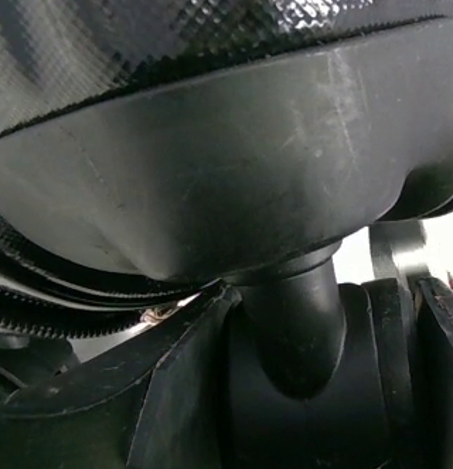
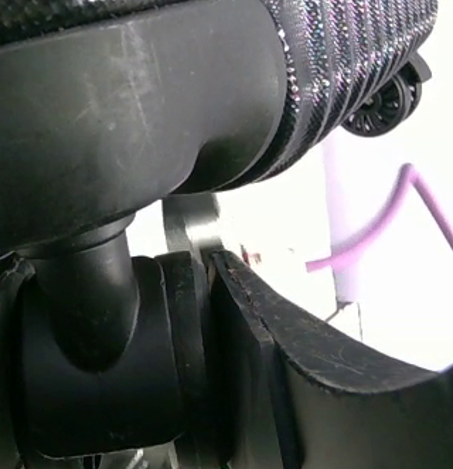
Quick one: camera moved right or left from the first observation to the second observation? Right.
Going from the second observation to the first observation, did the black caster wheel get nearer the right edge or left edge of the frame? Right edge.
